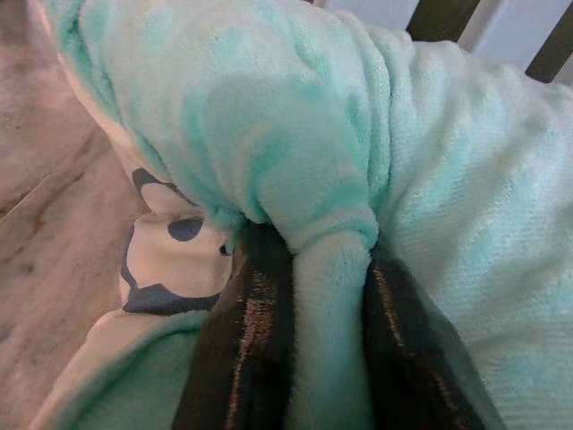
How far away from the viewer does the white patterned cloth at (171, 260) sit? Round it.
Maybe 4 inches.

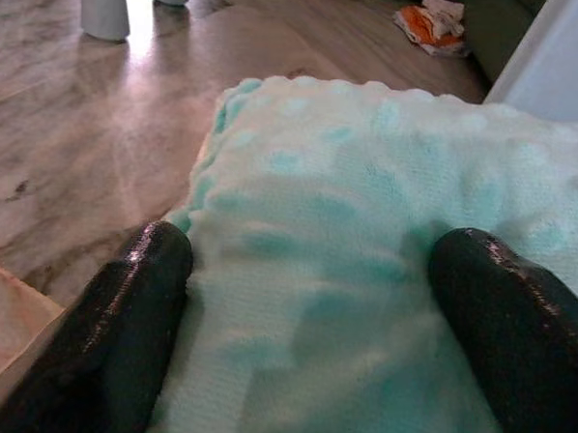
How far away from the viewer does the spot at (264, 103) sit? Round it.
Maybe 6 inches.

